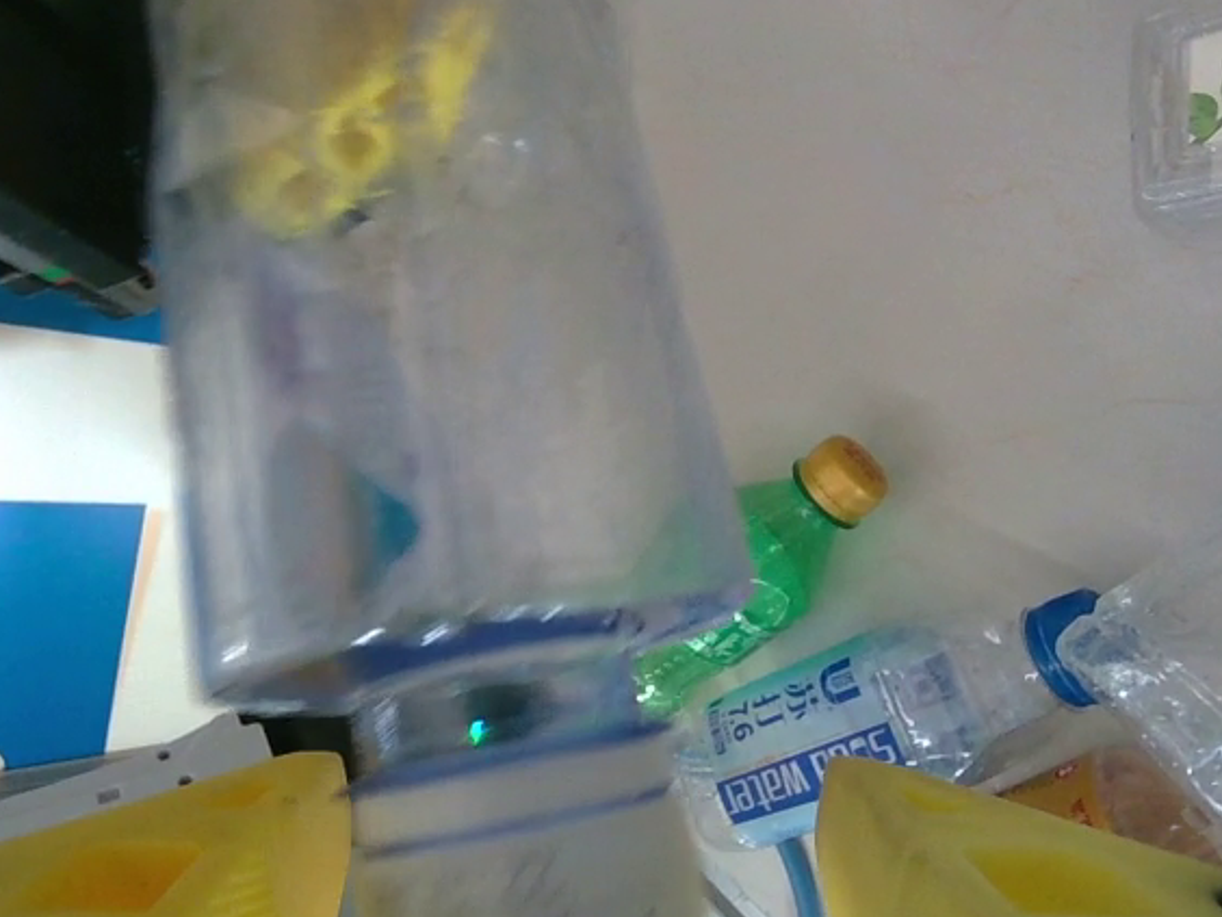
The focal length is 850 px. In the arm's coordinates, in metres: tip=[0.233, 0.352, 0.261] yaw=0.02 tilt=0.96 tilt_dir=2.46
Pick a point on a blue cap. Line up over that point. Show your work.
Blue cap: at (1045, 621)
Where the gripper would land: (1100, 666)
Offset right in the picture: about -0.023 m
Offset up in the picture: about 0.009 m
Picture right, in the arm's axes = (cos(yaw), sin(yaw)) = (cos(0.02), sin(0.02)) = (1.000, 0.020)
Picture up, in the arm's axes = (-sin(yaw), cos(yaw)) = (-0.020, 1.000)
Move = offset right * picture right + offset up * picture up = -0.023 * (1.000, 0.020) + 0.009 * (-0.020, 1.000) = (-0.023, 0.009) m
Goal = tip + move = (0.233, 0.352) + (-0.023, 0.009) = (0.210, 0.361) m
Length of the move = sqrt((-0.023)^2 + 0.009^2) = 0.025 m
Lined up to begin with (within 0.02 m)? 0.025 >= 0.02, so no
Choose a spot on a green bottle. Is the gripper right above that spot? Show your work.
Green bottle: at (796, 517)
Where the gripper would land: (1100, 666)
Offset right in the picture: about -0.105 m
Offset up in the picture: about 0.043 m
Picture right, in the arm's axes = (cos(yaw), sin(yaw)) = (cos(0.02), sin(0.02)) = (1.000, 0.020)
Picture up, in the arm's axes = (-sin(yaw), cos(yaw)) = (-0.020, 1.000)
Move = offset right * picture right + offset up * picture up = -0.105 * (1.000, 0.020) + 0.043 * (-0.020, 1.000) = (-0.106, 0.041) m
Goal = tip + move = (0.233, 0.352) + (-0.106, 0.041) = (0.127, 0.393) m
Length of the move = sqrt((-0.106)^2 + 0.041^2) = 0.114 m
Lined up (within 0.02 m)? 0.114 >= 0.02, so no
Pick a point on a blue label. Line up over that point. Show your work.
Blue label: at (785, 783)
Where the gripper would land: (1100, 666)
Offset right in the picture: about -0.104 m
Offset up in the picture: about -0.050 m
Picture right, in the arm's axes = (cos(yaw), sin(yaw)) = (cos(0.02), sin(0.02)) = (1.000, 0.020)
Picture up, in the arm's axes = (-sin(yaw), cos(yaw)) = (-0.020, 1.000)
Move = offset right * picture right + offset up * picture up = -0.104 * (1.000, 0.020) + (-0.050) * (-0.020, 1.000) = (-0.103, -0.052) m
Goal = tip + move = (0.233, 0.352) + (-0.103, -0.052) = (0.130, 0.300) m
Length of the move = sqrt((-0.103)^2 + (-0.052)^2) = 0.115 m
Lined up to begin with (within 0.02 m)? 0.115 >= 0.02, so no
